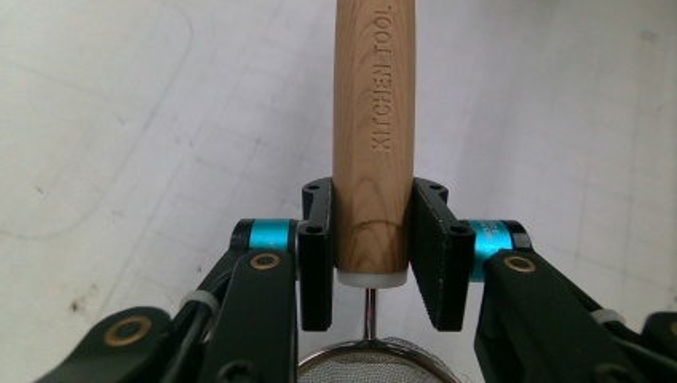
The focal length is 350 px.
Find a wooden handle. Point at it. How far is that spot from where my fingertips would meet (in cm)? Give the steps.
Where the fingertips would meet: at (368, 214), depth ≈ 11.4 cm
Wooden handle: at (374, 82), depth ≈ 8.2 cm
Ahead = object depth - fingertip depth = 8.2 - 11.4 = -3.2 cm
Right of the fingertips ≈ -0.1 cm
Down from the fingertips ≈ -3.3 cm
Total distance = √(ahead² + right² + down²) = √((-3.2)² + (-0.1)² + (-3.3)²) = 4.6 cm
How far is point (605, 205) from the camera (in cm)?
17.9
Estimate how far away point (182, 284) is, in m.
0.152
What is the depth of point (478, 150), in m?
0.183
